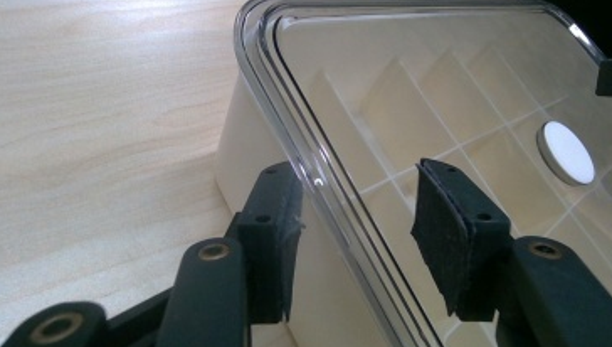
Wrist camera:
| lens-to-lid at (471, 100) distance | 9.5 inches |
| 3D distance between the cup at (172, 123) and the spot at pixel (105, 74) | not in view |
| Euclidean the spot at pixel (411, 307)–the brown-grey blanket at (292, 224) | not visible |
